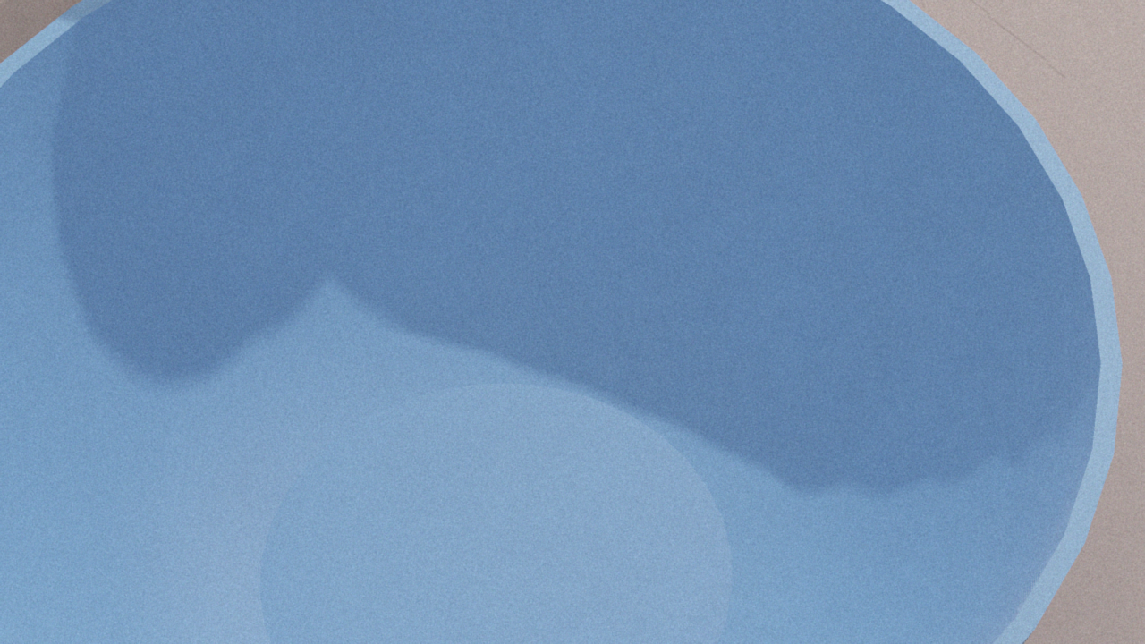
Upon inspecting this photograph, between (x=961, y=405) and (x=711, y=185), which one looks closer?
(x=961, y=405)

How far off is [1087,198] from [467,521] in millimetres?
127

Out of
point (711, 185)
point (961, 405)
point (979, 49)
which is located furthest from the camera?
point (979, 49)

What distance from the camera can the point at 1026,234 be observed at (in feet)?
1.669

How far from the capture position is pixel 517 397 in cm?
55.5

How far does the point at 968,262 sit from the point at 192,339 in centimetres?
12.6

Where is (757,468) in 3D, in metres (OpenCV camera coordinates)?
(0.030, 0.023, 0.543)

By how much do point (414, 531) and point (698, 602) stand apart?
0.154 ft

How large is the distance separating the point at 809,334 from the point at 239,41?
103 mm

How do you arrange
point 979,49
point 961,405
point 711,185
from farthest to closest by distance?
point 979,49 → point 711,185 → point 961,405

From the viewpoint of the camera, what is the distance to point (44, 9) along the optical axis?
2.024 ft

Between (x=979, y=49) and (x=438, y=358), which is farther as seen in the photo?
(x=979, y=49)

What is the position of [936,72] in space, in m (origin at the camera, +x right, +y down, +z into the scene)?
(0.056, -0.038, 0.521)

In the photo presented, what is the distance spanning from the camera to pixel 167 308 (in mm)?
545

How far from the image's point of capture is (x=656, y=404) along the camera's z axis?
55.2 cm

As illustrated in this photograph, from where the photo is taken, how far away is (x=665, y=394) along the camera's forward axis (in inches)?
21.76

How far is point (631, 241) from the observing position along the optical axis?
0.559 meters

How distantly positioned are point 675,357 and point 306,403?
0.061 meters

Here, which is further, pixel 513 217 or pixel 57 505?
pixel 513 217

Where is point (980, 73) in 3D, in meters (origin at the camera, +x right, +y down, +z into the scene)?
(0.062, -0.038, 0.514)

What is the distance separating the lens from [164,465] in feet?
1.766

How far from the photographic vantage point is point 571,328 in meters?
0.560

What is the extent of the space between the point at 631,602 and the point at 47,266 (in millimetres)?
105
